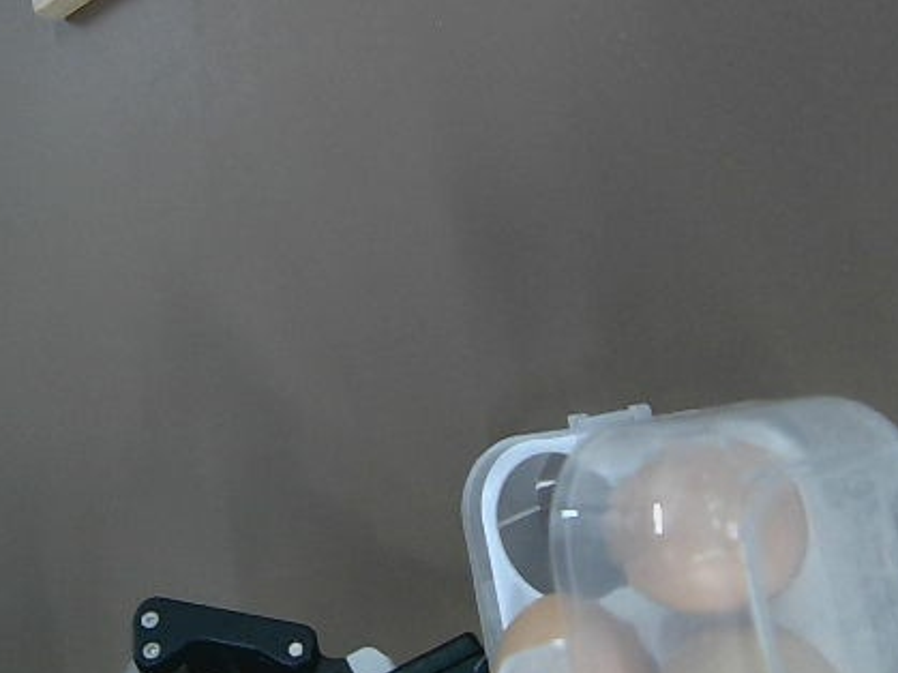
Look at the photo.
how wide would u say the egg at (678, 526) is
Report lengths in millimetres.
44 millimeters

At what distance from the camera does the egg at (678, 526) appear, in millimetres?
235 millimeters

